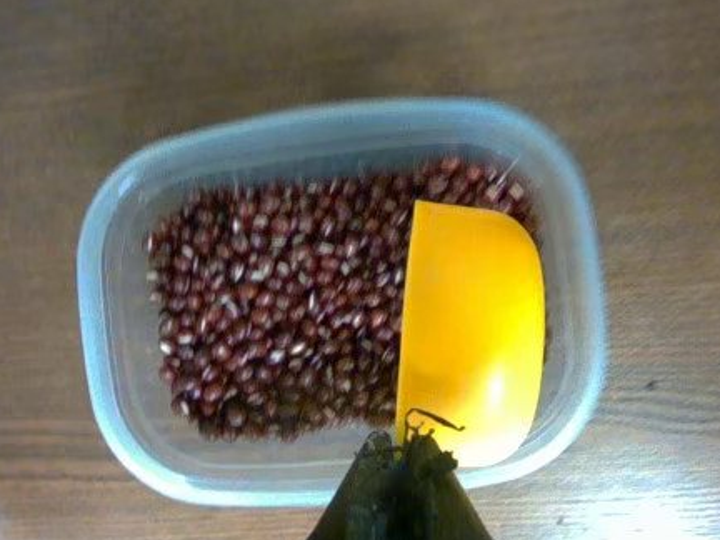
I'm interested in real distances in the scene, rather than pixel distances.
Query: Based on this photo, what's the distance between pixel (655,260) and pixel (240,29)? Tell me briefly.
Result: I get 209 millimetres.
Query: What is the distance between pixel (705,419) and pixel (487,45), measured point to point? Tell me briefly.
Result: Roughly 184 millimetres.
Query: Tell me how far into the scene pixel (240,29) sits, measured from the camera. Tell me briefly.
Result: That's 247 millimetres.
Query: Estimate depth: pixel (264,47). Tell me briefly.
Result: 245 millimetres.
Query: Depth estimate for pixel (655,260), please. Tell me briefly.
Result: It's roughly 218 millimetres from the lens.
